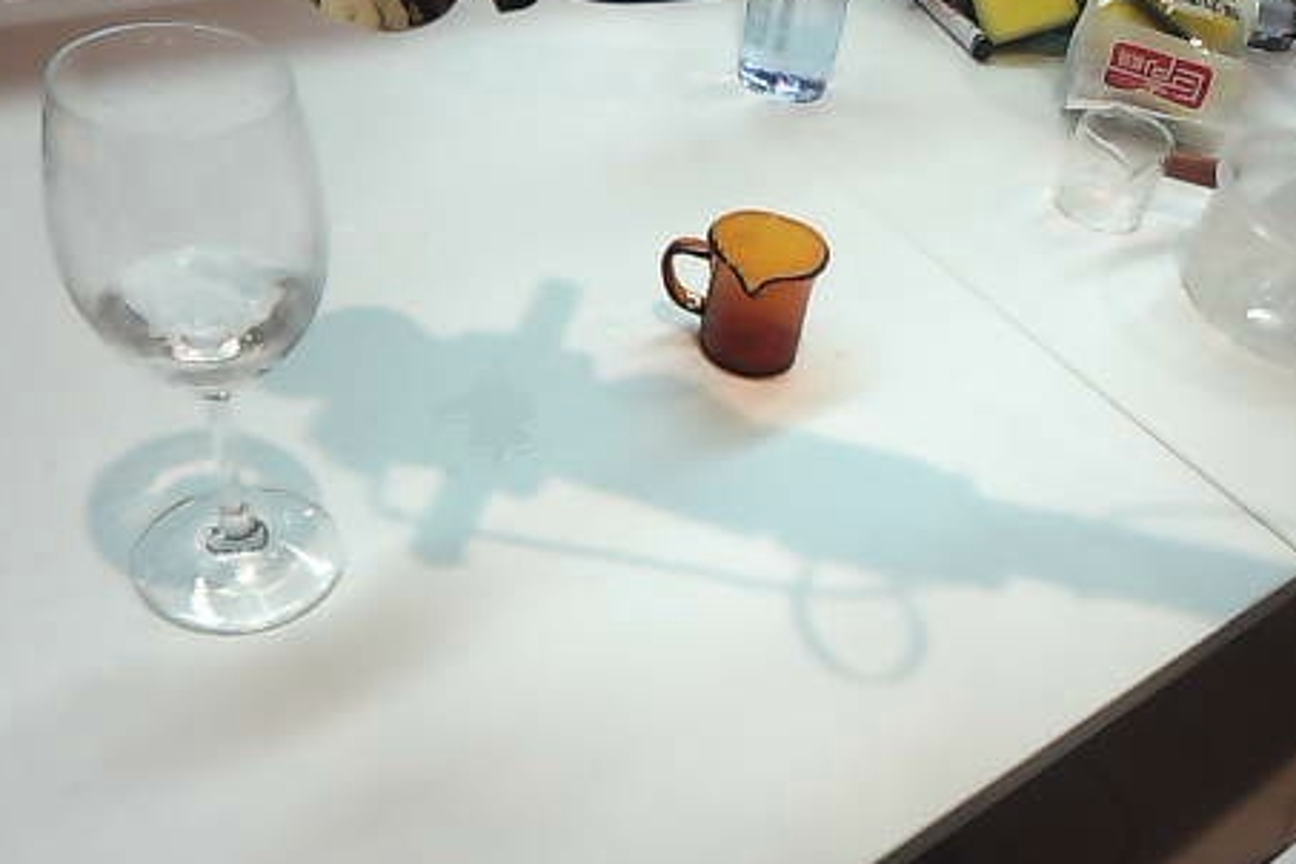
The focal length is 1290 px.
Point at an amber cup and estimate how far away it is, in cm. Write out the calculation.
Pixel: (768, 261)
Edges: (711, 358), (759, 214)
Apparent size = √((759 - 711)² + (358 - 214)²) = 152 px
Actual size ≈ 7.4 cm
Distance from the camera = focal length · actual size / apparent size = 1290 · 7.4 / 152 = 62.8 cm
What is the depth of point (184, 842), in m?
0.42
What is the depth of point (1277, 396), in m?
0.72
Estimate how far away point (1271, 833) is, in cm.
126.1
